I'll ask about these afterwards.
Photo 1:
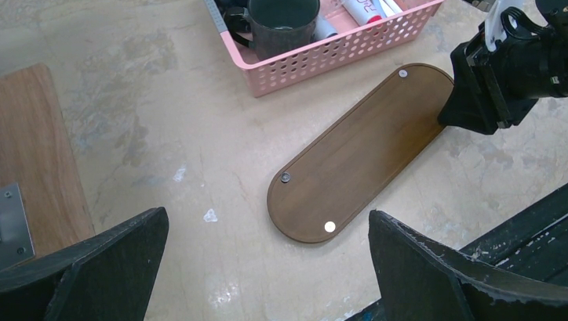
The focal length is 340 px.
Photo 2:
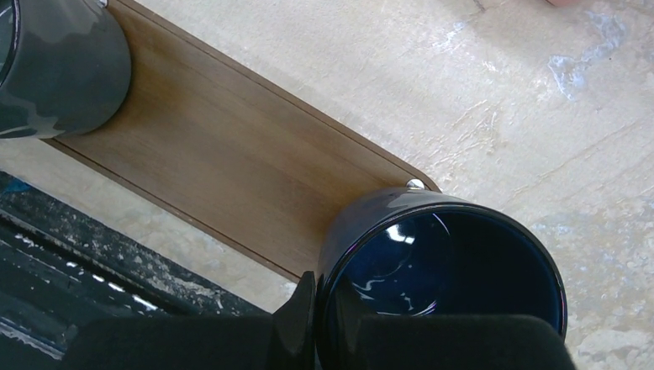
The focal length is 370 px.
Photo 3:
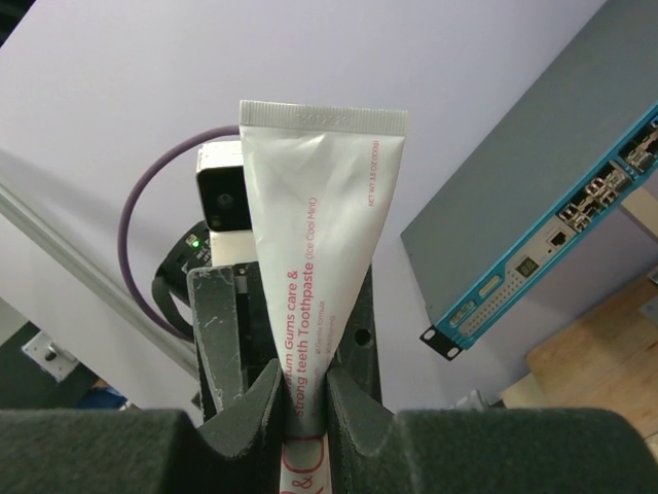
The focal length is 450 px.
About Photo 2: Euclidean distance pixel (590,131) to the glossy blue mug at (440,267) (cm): 15.8
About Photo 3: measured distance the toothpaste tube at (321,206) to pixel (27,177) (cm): 79.8
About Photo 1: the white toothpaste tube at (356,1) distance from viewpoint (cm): 49.8
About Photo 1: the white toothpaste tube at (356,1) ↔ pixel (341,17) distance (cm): 3.4
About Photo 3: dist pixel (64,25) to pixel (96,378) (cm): 88.1
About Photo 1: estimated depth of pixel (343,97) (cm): 47.6
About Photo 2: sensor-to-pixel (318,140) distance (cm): 22.1
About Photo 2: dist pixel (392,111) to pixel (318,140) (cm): 6.0
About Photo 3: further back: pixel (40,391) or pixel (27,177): pixel (40,391)
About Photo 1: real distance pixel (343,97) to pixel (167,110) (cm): 24.6
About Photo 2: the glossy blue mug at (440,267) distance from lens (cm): 18.5
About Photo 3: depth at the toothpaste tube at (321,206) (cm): 12.7
